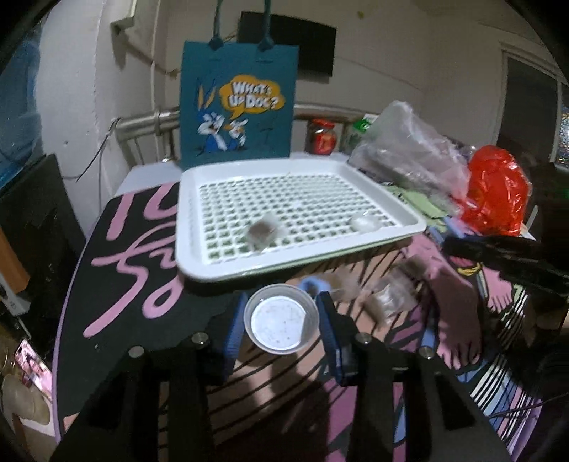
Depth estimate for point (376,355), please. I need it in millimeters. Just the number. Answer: 66
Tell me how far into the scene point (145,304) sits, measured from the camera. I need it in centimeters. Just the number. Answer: 16.9
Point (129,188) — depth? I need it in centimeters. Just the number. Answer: 35.3
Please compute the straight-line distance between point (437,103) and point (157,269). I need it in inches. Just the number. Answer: 106.5
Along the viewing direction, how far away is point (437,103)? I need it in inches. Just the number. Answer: 60.8
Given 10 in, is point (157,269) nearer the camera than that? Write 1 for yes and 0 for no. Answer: 1
